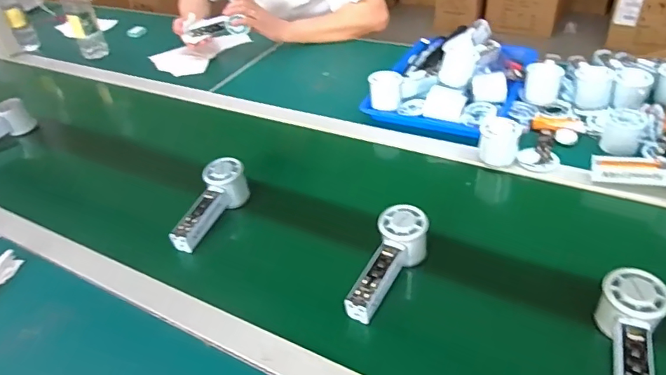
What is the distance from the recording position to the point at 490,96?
2.869 feet

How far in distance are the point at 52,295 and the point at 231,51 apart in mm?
790

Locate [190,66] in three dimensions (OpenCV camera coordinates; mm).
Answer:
(-350, -298, 1222)

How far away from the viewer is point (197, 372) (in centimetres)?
66.2

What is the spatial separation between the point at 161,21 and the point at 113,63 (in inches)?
6.93

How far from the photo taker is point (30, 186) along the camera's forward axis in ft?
3.481

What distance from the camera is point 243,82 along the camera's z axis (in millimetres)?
1096

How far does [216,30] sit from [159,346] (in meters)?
0.833

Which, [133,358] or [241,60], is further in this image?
[241,60]

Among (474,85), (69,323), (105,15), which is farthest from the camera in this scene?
(105,15)

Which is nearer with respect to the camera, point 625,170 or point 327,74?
point 625,170

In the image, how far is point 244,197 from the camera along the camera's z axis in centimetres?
76.5

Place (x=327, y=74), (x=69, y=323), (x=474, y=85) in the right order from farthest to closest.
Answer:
(x=327, y=74) > (x=474, y=85) > (x=69, y=323)

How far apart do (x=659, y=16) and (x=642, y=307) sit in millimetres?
2458

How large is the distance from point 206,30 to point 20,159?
506 millimetres

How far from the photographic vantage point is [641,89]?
2.551 ft

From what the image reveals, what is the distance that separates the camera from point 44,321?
62.3 centimetres

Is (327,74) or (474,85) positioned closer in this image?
(474,85)

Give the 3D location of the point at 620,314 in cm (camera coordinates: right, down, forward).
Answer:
(28.2, 12.4, 48.7)

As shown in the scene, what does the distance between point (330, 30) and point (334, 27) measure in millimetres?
13

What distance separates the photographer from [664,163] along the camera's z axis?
660 millimetres

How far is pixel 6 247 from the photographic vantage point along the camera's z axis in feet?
2.383

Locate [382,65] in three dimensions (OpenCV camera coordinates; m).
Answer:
(0.111, -0.276, 1.118)
